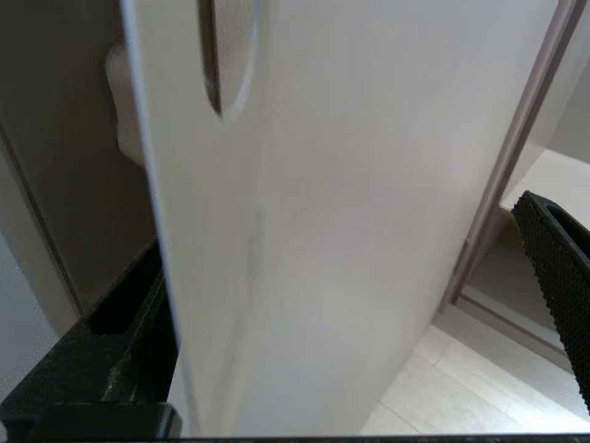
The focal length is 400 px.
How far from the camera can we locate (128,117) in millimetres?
125

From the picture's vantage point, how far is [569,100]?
1.120 metres

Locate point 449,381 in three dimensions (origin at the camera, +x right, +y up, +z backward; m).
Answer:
(0.394, -0.411, -0.987)

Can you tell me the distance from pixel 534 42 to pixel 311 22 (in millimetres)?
640

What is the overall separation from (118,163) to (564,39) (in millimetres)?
883

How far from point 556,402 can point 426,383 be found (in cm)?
33.7

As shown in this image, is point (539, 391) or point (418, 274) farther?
point (539, 391)

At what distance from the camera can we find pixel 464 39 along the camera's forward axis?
0.395 meters

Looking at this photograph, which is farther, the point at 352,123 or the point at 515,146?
the point at 515,146

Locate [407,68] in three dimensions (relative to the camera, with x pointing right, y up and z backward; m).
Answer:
(0.092, 0.126, -0.323)

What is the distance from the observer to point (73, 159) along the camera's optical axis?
126mm

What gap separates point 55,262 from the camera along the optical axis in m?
0.138

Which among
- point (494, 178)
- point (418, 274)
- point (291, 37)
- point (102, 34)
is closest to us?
point (102, 34)

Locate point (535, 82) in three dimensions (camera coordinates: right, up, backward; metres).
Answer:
(0.475, 0.276, -0.754)

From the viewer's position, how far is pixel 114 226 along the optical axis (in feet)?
0.482

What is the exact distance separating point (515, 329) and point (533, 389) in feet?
0.529

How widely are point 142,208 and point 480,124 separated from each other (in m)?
0.582

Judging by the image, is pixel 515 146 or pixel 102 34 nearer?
pixel 102 34

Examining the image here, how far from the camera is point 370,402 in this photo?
0.867 metres

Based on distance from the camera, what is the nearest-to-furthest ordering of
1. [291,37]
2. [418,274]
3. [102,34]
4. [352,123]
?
[102,34], [291,37], [352,123], [418,274]

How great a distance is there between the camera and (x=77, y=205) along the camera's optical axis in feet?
0.439

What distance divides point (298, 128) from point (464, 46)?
10.76 inches

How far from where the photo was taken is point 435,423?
2.993 feet
